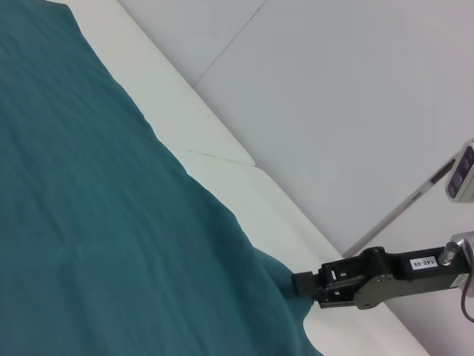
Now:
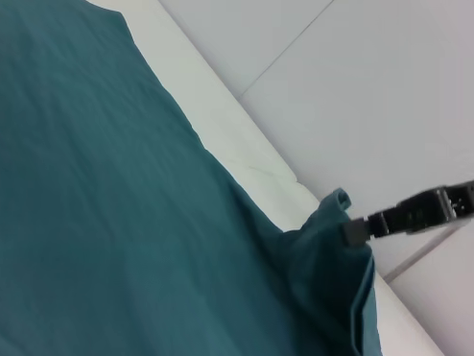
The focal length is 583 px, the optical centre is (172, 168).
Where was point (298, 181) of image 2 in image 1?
[256, 165]
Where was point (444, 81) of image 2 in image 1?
[392, 59]
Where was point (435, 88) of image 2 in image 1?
[383, 67]
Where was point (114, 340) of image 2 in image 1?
[64, 343]
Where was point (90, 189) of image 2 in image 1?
[37, 190]
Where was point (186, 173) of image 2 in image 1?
[139, 165]
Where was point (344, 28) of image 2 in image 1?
[293, 11]
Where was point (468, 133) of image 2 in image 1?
[417, 109]
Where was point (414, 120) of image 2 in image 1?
[364, 99]
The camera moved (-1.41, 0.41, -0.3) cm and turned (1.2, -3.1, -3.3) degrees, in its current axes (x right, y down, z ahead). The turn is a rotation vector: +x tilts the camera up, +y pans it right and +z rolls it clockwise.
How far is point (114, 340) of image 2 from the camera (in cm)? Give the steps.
In image 1: (64, 343)
Lens distortion: small
Corrected for the turn = (64, 343) rotated by (-1.2, 3.1, 3.3) degrees = (86, 349)
Shift in x = 86 - 114 = -28 px
Pixels from centre = 86 - 172 = -86 px
Depth = (focal length · move right - pixels from centre · move ahead) / shift = (583 · (-1.41) - (-86) · (-0.3)) / (-28) = (-822.03 - 25.8) / (-28) = -847.83 / (-28) = 30.3 cm
